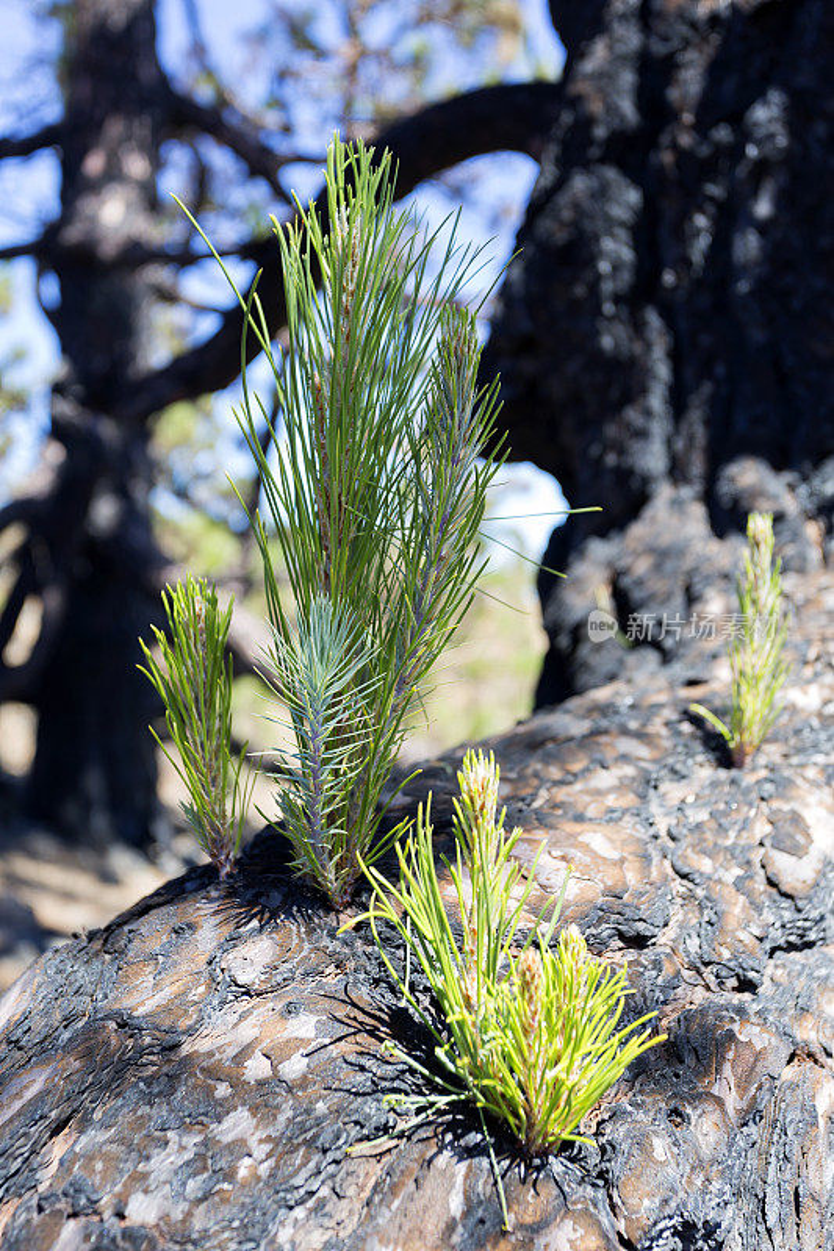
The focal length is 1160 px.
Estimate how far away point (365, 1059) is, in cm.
79.1
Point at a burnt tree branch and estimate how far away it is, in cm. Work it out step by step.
Pixel: (413, 168)
Edge pixels: (125, 418), (554, 83)
Size in pixels = √((554 - 125)² + (418 - 83)²) = 544 px
Actual size ≈ 90.0 cm
Depth = focal length × actual size / size in pixels = 1160 × 90.0 / 544 = 191.9 cm
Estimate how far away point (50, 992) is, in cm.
88.0
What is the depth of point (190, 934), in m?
0.89
